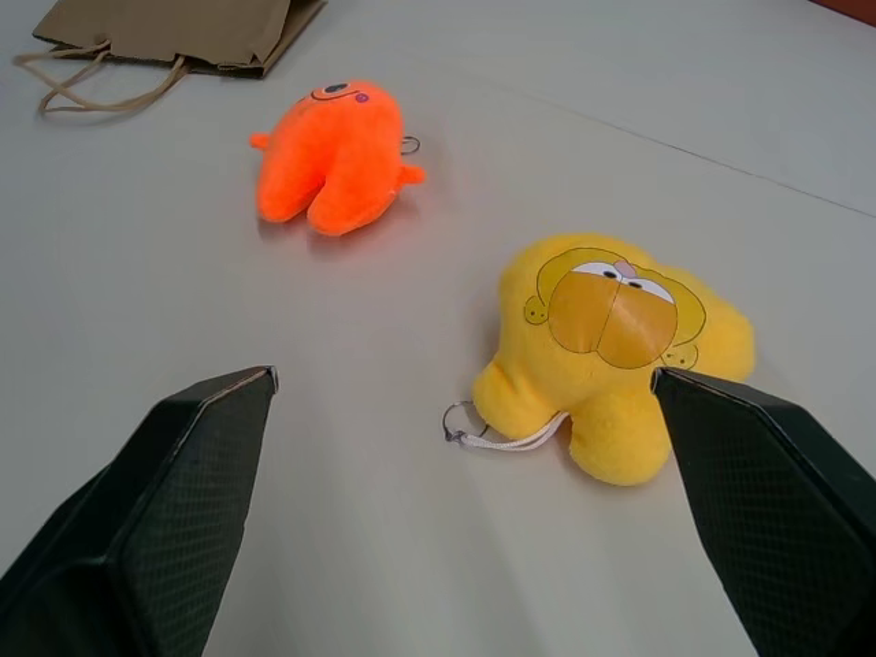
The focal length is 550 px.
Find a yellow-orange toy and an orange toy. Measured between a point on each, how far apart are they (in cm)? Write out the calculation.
Yellow-orange toy: at (597, 315), depth ≈ 19.4 cm
Orange toy: at (333, 153), depth ≈ 28.3 cm
Difference in the image plane ≈ 14.0 cm
Depth difference = 28.3 − 19.4 = 8.9 cm
Total distance = √(difference in the image plane² + depth difference²) = √(14.0² + 8.9²) = 16.6 cm
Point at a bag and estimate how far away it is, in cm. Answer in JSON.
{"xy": [223, 37], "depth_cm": 41.5}
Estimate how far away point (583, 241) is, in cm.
21.8
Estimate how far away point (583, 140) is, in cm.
35.5
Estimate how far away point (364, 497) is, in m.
0.217
